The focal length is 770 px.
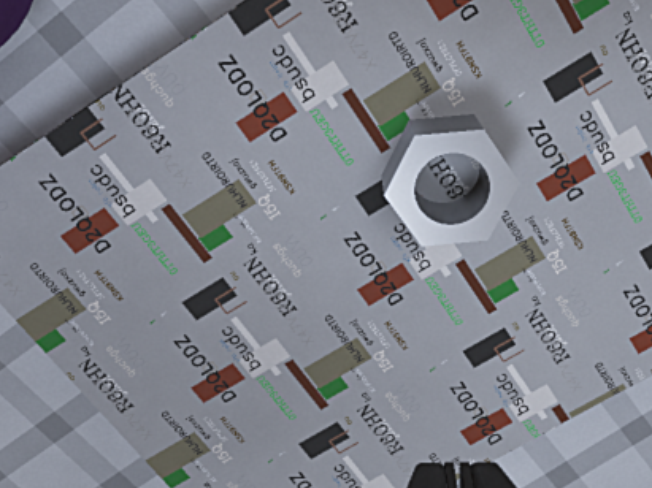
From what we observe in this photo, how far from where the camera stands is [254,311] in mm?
194

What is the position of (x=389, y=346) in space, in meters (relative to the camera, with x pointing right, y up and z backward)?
(0.016, -0.026, -0.197)

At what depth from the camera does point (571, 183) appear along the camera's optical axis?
179 mm

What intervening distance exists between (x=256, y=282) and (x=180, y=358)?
29mm

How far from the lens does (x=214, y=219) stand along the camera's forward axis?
0.604ft

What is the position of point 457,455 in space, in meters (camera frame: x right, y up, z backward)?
(0.036, -0.057, -0.211)

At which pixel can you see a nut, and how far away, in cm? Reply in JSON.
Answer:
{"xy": [459, 213], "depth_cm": 17.4}

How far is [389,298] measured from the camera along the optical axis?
192 mm

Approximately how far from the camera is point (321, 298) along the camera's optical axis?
192 mm

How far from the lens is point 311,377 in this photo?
0.661ft

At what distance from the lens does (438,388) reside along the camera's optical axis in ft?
0.664

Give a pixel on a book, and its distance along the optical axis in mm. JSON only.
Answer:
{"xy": [589, 78], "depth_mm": 169}

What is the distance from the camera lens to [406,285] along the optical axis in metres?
0.191
